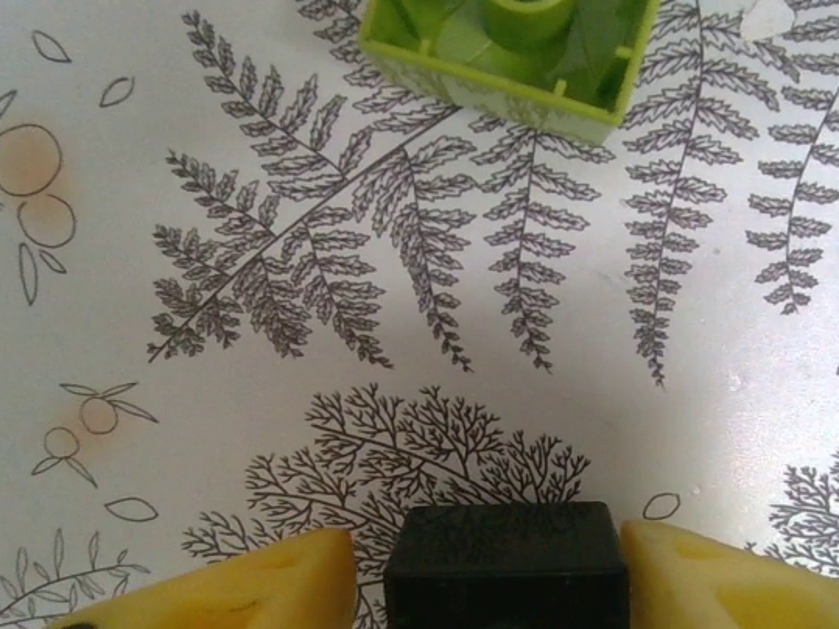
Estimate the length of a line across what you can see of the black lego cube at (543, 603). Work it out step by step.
Actual size ≈ 3.2 cm
Endpoints: (387, 606), (628, 602)
Size in the image = √((628 − 387)² + (606 − 602)²) = 241 px
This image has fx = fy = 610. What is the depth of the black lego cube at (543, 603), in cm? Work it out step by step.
Distance from the camera = focal length × actual size / size in the image = 610 × 3.2 / 241 = 8.1 cm
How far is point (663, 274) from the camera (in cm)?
9.3
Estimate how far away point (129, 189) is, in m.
0.097
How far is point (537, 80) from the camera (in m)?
0.086
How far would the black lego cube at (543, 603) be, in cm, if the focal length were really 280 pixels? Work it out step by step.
Distance from the camera = focal length × actual size / size in the image = 280 × 3.2 / 241 = 3.7 cm
